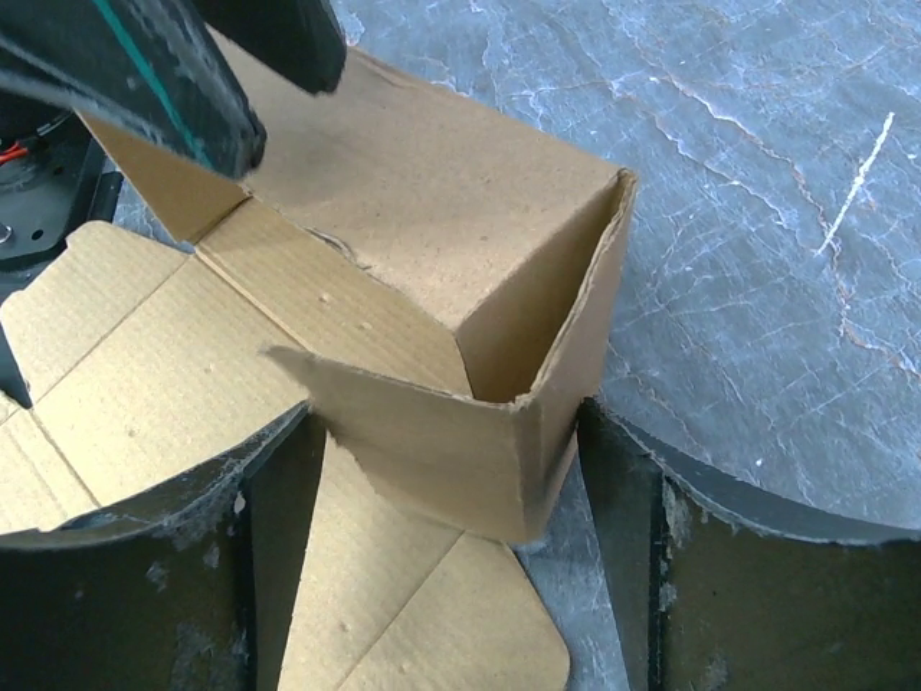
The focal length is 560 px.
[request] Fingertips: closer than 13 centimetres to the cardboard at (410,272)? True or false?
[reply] True
